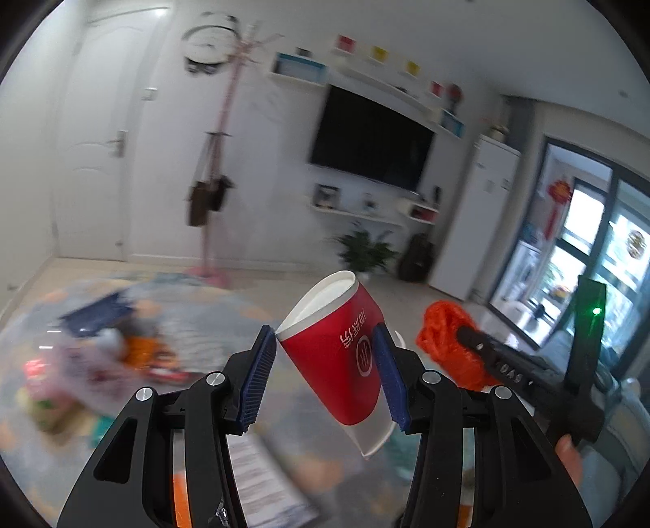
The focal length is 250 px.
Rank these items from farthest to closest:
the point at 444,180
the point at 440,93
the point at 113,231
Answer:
1. the point at 444,180
2. the point at 440,93
3. the point at 113,231

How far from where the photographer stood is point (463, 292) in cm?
238.5

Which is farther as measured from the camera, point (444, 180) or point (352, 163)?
point (444, 180)

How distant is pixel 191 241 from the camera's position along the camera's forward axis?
1.719 meters

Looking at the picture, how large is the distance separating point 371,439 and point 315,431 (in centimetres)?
15.5

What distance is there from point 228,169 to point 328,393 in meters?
1.776

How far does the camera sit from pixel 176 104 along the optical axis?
1.196 meters

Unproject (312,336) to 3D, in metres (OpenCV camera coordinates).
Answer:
(-0.006, 0.031, 0.112)

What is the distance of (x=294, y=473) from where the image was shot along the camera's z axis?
0.192 m

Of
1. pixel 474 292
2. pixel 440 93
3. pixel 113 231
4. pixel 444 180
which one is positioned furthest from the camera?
pixel 474 292

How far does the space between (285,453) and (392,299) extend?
6.577ft

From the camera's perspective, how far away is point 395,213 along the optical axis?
2.221 meters

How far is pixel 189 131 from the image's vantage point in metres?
1.331

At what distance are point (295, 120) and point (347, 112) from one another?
382mm

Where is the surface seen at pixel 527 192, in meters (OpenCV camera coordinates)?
(2.175, -0.824, 1.949)

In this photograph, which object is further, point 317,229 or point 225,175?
point 317,229

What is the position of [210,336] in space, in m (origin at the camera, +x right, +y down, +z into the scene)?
(-0.168, 0.098, 0.328)

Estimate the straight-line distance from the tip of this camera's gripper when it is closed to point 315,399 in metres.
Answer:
0.208

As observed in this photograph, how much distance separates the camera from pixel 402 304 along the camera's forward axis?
2.087 metres

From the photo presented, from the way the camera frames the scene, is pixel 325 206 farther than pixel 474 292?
No

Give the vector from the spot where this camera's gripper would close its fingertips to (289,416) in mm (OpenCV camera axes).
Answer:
(-42, 139, 127)

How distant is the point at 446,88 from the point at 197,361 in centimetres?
269.4

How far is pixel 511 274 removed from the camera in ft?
8.535

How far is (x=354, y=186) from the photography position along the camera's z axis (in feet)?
6.425

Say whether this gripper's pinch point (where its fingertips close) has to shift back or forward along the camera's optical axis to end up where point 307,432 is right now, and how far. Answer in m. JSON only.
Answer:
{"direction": "forward", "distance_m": 0.113}

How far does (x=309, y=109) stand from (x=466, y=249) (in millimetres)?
1949

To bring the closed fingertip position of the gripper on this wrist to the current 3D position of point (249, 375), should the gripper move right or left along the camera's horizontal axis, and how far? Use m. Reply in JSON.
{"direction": "left", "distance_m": 0.027}
